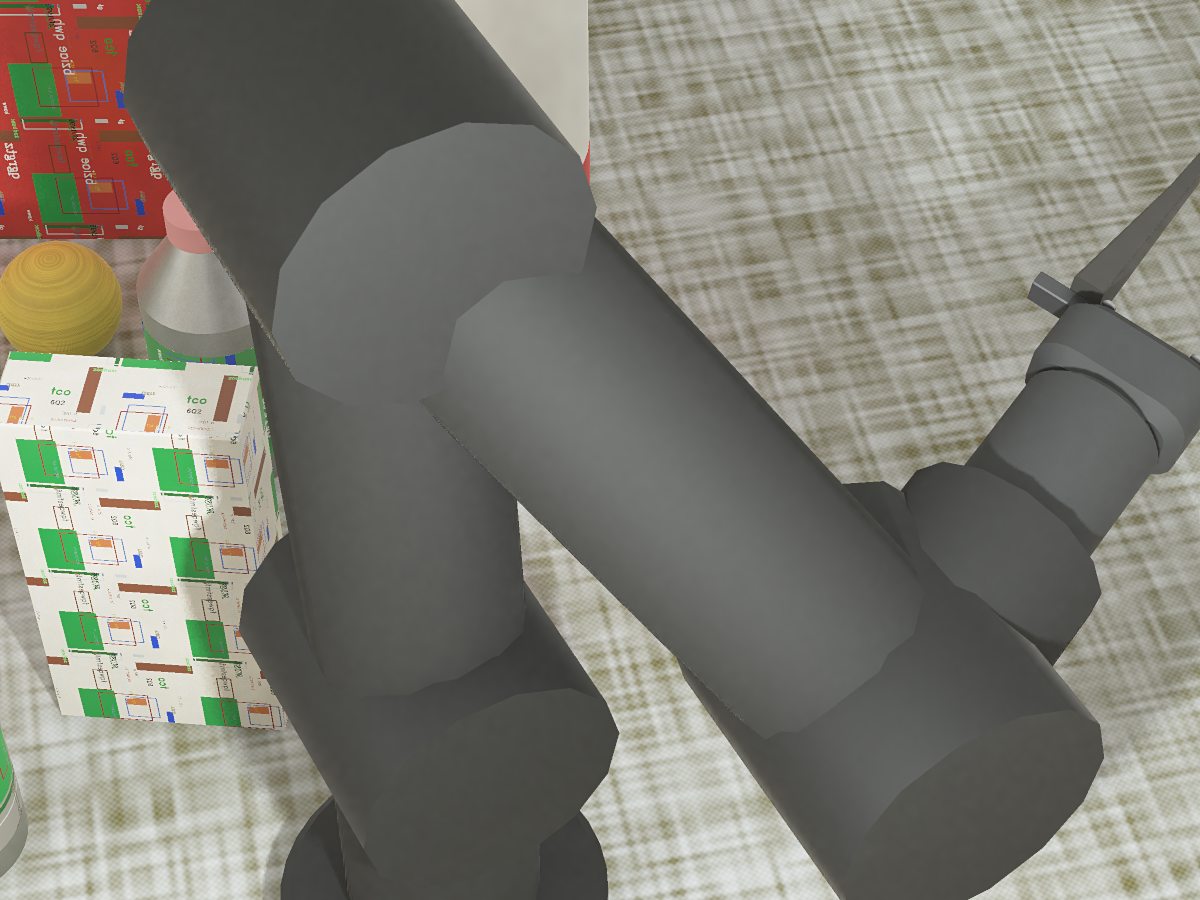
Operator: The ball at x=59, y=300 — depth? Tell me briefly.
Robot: The depth is 119.2 cm.
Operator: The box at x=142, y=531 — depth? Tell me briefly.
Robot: The depth is 100.6 cm.
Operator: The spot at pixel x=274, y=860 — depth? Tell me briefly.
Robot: The depth is 105.4 cm.
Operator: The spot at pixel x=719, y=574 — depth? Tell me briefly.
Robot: The depth is 76.5 cm.
